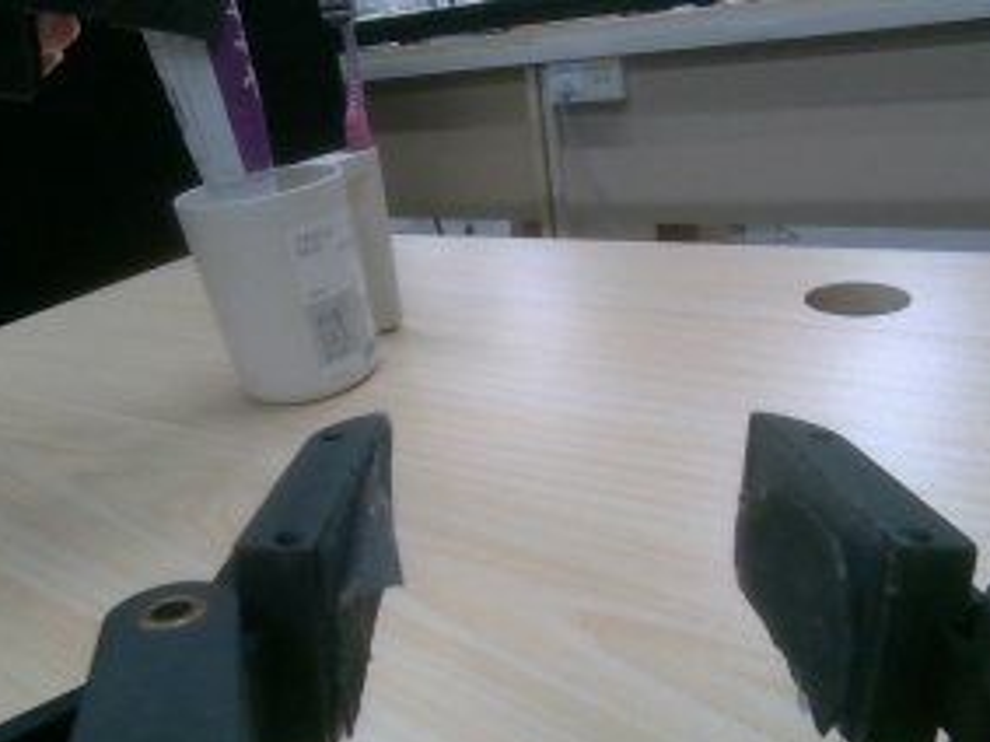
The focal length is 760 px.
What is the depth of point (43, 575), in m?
0.266
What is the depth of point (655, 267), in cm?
47.0
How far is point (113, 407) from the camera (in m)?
0.388
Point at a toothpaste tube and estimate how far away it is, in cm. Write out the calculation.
Position in the image: (204, 68)
Opposite edges: (178, 113), (257, 87)
Apparent size = √((257 − 178)² + (113 − 87)²) = 83 px
Actual size ≈ 3.4 cm
Distance from the camera = focal length × actual size / apparent size = 760 × 3.4 / 83 = 31.1 cm
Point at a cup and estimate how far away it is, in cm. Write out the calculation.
Position in the image: (271, 236)
Opposite edges: (211, 303), (362, 269)
Apparent size = √((362 − 211)² + (303 − 269)²) = 155 px
Actual size ≈ 6.9 cm
Distance from the camera = focal length × actual size / apparent size = 760 × 6.9 / 155 = 33.8 cm
